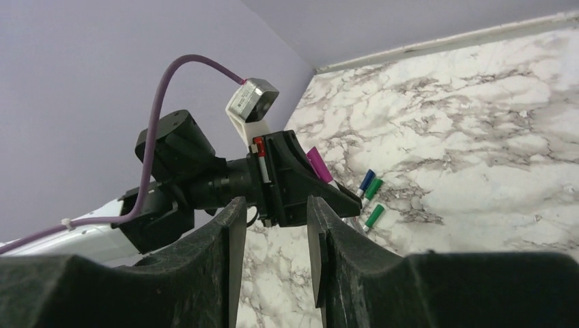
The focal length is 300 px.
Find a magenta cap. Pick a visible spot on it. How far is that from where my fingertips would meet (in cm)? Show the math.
Where the fingertips would meet: pixel (278, 202), depth ≈ 14.9 cm
Magenta cap: pixel (314, 157), depth ≈ 33.1 cm
Ahead = object depth − fingertip depth = 33.1 − 14.9 = 18.2 cm
Right of the fingertips ≈ 3.2 cm
Down from the fingertips ≈ -2.8 cm
Total distance = √(ahead² + right² + down²) = √(18.2² + 3.2² + (-2.8)²) = 18.7 cm
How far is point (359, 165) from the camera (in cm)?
58.1
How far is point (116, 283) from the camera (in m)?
0.04
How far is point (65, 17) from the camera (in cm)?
61.4
